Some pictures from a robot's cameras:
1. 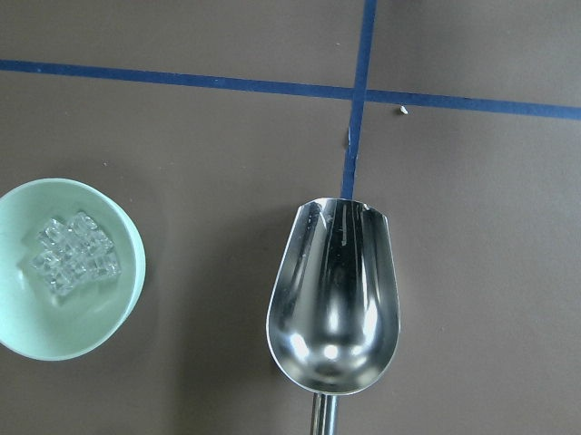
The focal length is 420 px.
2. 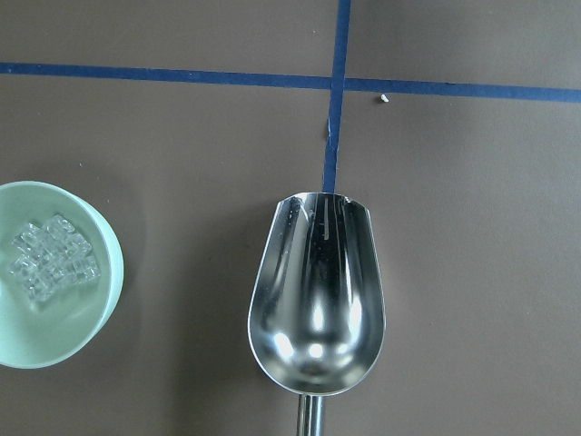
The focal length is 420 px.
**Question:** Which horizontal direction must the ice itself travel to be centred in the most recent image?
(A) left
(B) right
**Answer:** B

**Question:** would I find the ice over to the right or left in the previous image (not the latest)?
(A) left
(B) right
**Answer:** A

